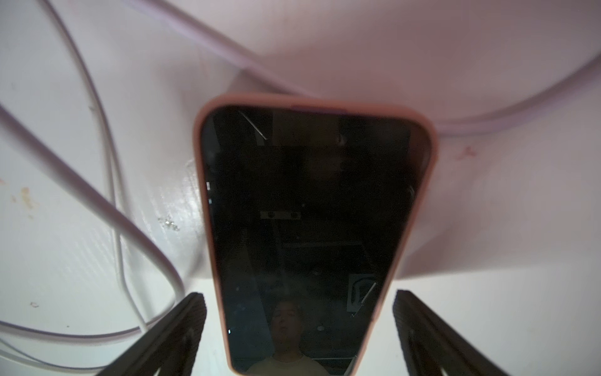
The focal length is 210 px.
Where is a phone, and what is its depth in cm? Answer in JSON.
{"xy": [314, 171], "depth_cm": 7.6}
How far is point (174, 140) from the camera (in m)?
0.08
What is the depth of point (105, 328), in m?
0.13
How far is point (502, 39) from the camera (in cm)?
6.4
